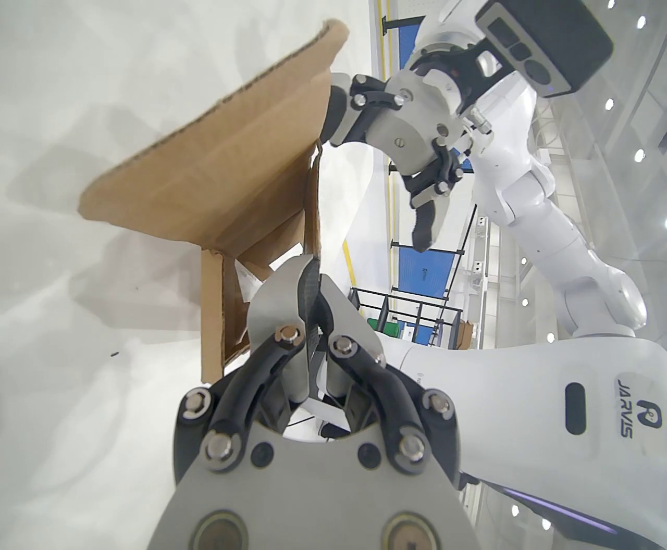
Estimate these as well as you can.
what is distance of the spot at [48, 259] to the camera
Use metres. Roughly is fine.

0.11

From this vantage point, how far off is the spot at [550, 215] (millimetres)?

396

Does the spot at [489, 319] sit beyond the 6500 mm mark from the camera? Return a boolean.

false

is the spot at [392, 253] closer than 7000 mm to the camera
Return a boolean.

true

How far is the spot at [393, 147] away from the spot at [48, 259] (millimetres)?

234

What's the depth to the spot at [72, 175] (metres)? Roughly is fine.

0.12

